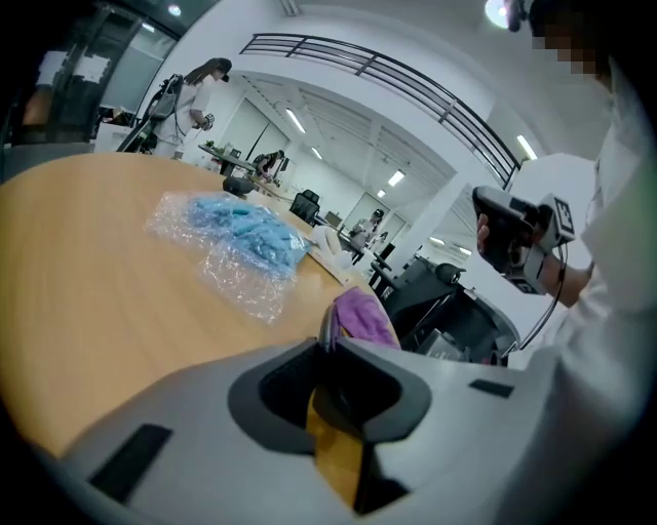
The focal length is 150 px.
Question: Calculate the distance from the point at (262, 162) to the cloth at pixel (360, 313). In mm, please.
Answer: 3800 mm

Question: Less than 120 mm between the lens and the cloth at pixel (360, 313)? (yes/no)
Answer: no

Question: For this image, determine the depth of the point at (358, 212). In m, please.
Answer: 5.282 m

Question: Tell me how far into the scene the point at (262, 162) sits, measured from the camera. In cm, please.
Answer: 294.4 cm

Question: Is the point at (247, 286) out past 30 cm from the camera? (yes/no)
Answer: no

